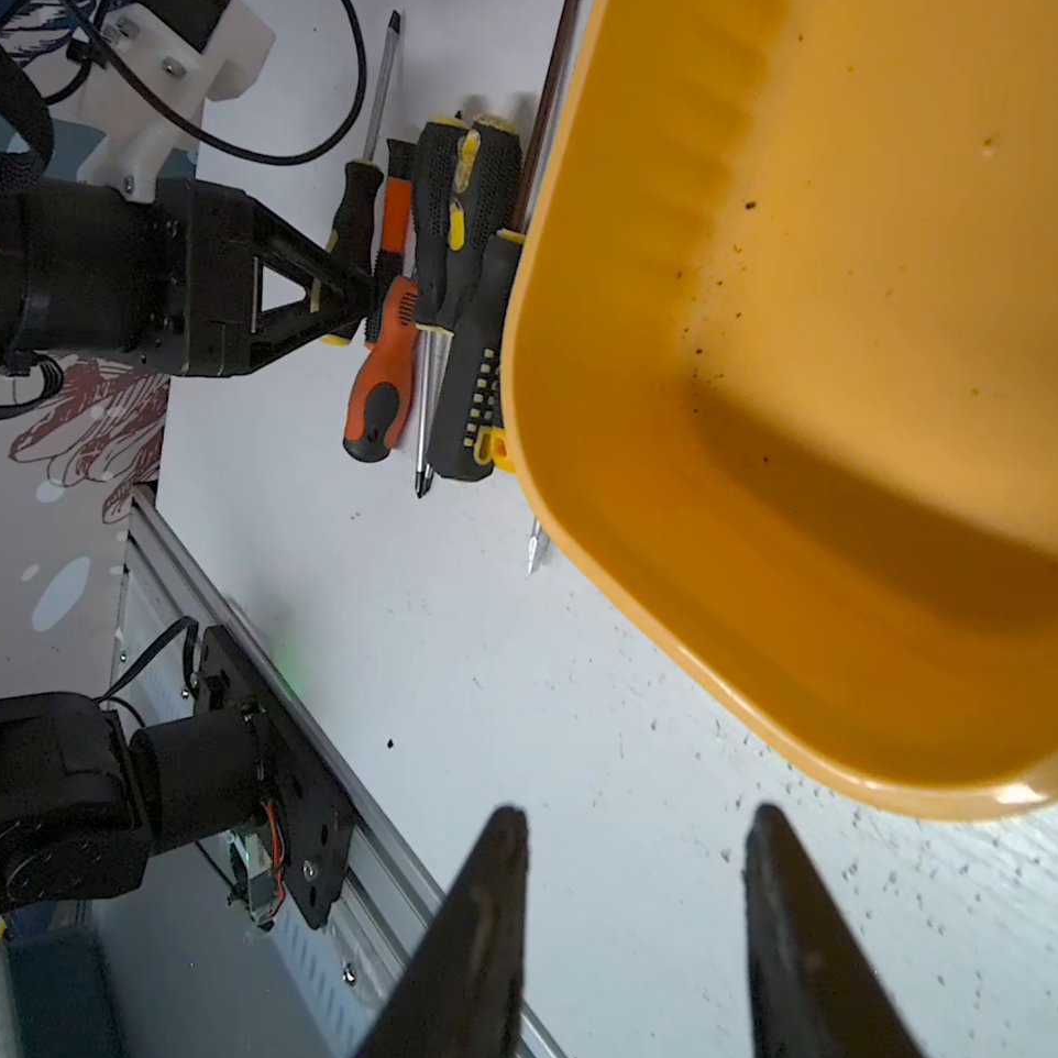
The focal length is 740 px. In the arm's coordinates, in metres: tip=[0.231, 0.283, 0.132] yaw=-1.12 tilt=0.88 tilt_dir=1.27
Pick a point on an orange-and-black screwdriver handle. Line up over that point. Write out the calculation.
Orange-and-black screwdriver handle: pixel (383, 383)
Where the gripper would land: (842, 729)
Gap right in the picture ≈ -0.233 m
Gap up in the picture ≈ 0.087 m
Picture right, in the arm's axes = (cos(yaw), sin(yaw)) = (cos(-1.12), sin(-1.12)) = (0.436, -0.900)
Picture up, in the arm's axes = (-sin(yaw), cos(yaw)) = (0.900, 0.436)
Move = gap right * picture right + gap up * picture up = -0.233 * (0.436, -0.900) + 0.087 * (0.900, 0.436) = (-0.023, 0.248) m
New position = tip + move = (0.231, 0.283) + (-0.023, 0.248) = (0.208, 0.531) m
Length of the move = sqrt((-0.023)^2 + 0.248^2) = 0.249 m
Lined up before the move (within 0.02 m)? 0.249 >= 0.02, so no
